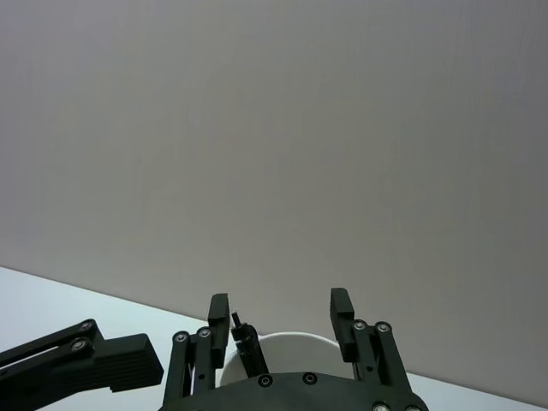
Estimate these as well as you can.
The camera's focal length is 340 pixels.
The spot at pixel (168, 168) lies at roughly 15.1 inches from the camera.
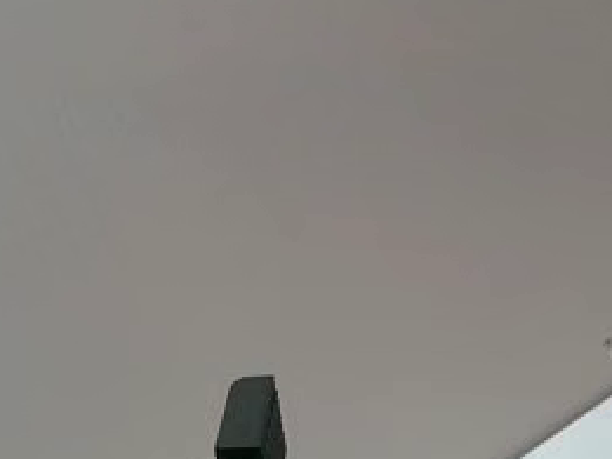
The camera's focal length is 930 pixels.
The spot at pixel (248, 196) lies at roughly 13.3 inches from the camera.
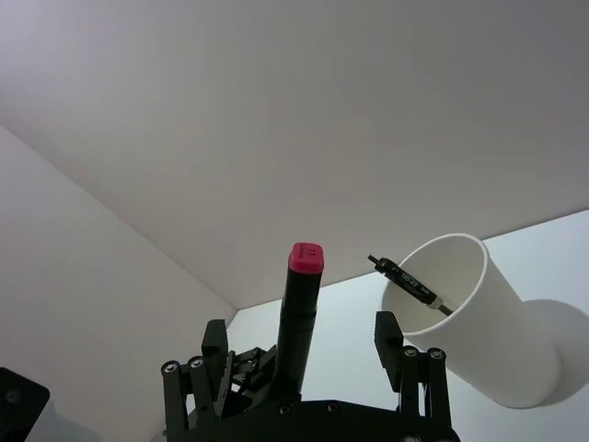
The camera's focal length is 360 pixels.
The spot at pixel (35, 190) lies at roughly 27.1 inches from the camera.
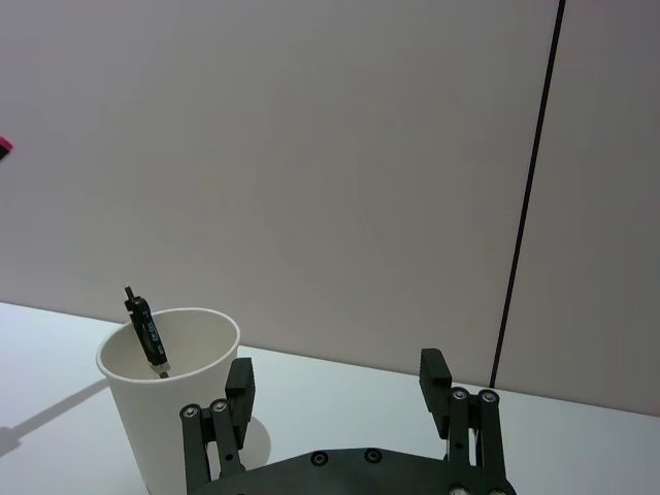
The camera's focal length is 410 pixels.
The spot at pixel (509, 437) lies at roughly 13.7 inches from the camera.
